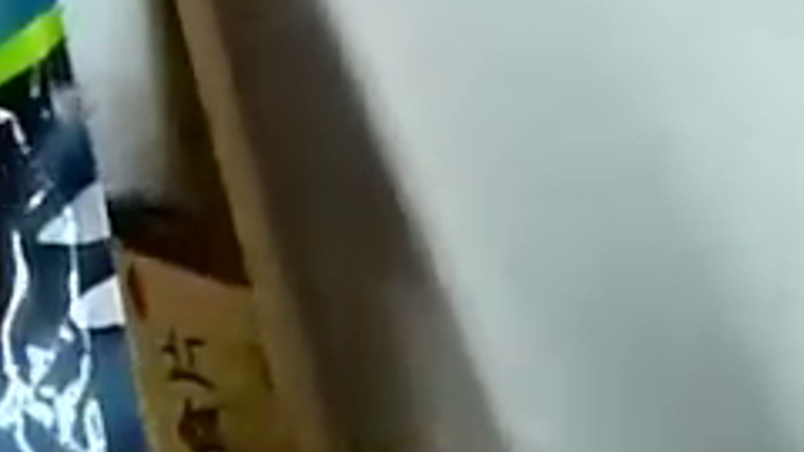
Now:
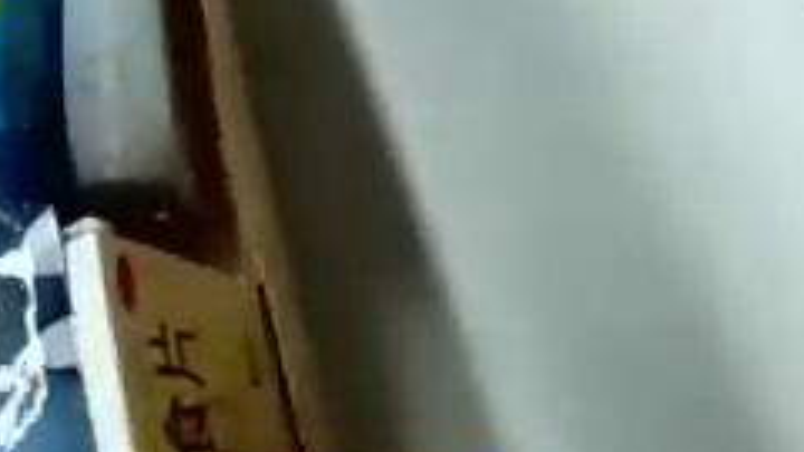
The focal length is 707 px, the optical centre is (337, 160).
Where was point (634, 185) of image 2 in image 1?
[624, 173]
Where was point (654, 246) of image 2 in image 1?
[647, 231]
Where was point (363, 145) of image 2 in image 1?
[359, 149]
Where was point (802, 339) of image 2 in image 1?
[798, 315]
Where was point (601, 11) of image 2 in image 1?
[584, 6]
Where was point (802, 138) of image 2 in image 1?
[789, 119]
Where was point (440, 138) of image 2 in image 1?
[433, 138]
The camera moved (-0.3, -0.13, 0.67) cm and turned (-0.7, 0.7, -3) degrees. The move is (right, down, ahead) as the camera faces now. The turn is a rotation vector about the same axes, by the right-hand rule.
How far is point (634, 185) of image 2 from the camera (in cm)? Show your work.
Match in image 1: (624, 173)
Lens distortion: too large to triangulate
Estimated depth ≈ 18.0 cm
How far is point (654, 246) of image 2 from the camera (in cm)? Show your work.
Match in image 1: (647, 231)
Lens distortion: too large to triangulate
Estimated depth ≈ 17.3 cm
